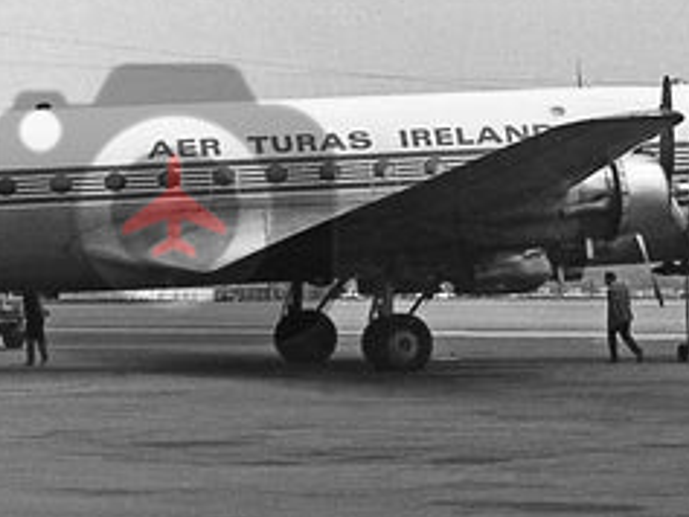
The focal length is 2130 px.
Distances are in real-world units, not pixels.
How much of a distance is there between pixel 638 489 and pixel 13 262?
63.1 ft

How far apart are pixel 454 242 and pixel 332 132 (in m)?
3.38

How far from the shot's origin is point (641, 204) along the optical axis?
3386cm

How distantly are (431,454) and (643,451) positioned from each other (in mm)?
1827

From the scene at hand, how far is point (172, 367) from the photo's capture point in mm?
35277

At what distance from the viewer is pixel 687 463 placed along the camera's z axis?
1757 centimetres

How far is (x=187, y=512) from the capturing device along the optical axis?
14.2m

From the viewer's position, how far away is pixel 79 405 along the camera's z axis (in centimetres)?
2578

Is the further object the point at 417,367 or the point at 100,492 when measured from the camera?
the point at 417,367

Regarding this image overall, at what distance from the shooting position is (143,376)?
3253 cm

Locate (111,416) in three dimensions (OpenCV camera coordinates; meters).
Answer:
(-2.59, 1.77, 23.69)

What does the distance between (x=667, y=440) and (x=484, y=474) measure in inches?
144

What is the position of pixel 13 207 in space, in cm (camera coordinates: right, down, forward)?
(-516, -79, 3301)

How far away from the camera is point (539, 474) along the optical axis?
1671 centimetres

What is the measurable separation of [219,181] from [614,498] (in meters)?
19.4

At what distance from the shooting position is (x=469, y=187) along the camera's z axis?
3075 centimetres

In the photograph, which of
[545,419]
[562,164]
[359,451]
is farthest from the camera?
[562,164]

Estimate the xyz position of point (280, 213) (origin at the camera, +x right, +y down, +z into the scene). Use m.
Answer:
(-1.02, -0.72, 33.97)

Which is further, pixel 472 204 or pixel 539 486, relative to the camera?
pixel 472 204

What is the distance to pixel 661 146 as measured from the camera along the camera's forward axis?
35507 millimetres

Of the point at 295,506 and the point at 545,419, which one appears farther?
the point at 545,419

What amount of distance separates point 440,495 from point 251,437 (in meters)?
5.61

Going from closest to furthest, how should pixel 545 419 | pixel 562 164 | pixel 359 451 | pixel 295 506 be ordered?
pixel 295 506
pixel 359 451
pixel 545 419
pixel 562 164
